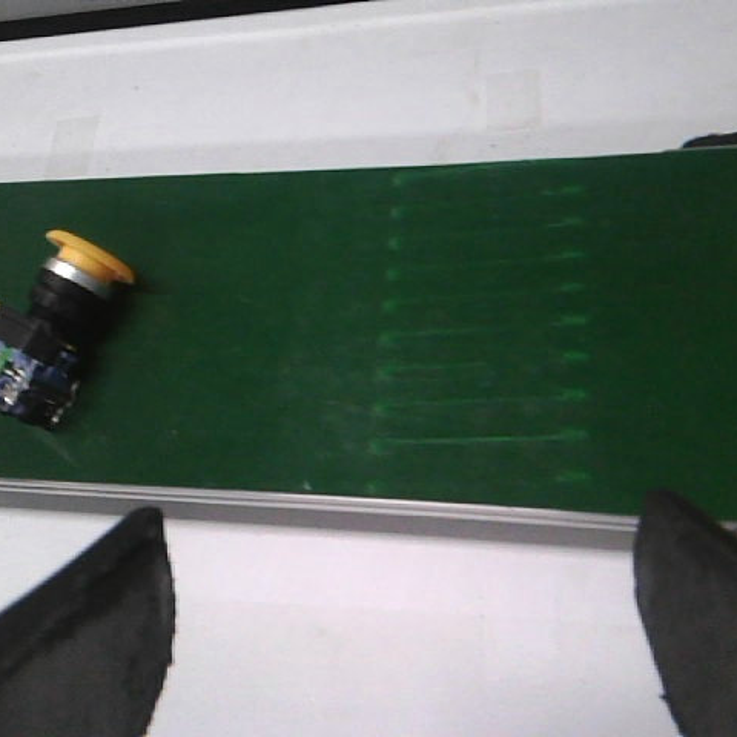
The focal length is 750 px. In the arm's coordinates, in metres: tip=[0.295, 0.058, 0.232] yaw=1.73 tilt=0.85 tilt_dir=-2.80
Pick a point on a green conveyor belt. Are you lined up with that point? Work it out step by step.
Green conveyor belt: pixel (587, 333)
Where the gripper would land, going straight down: (528, 670)
Error right in the image ≈ 0.038 m
Error up in the image ≈ 0.110 m
Image right, in the arm's axes = (cos(yaw), sin(yaw)) = (cos(1.73), sin(1.73)) = (-0.159, 0.987)
Image up, in the arm's axes = (-sin(yaw), cos(yaw)) = (-0.987, -0.159)
Move = error right × image right + error up × image up = 0.038 × (-0.159, 0.987) + 0.110 × (-0.987, -0.159) = (-0.115, 0.020) m
New position = tip + move = (0.295, 0.058) + (-0.115, 0.020) = (0.180, 0.078) m
Length of the move = √((-0.115)² + 0.020²) = 0.117 m
Lined up (within 0.02 m)? 0.117 ≥ 0.02, so no
